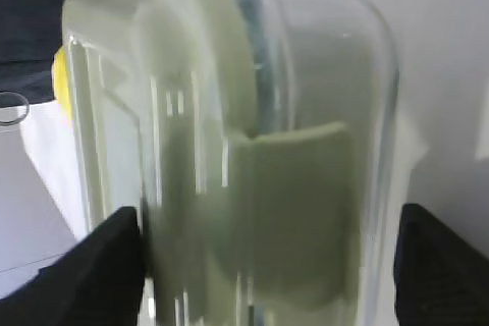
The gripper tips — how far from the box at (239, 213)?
~36 mm
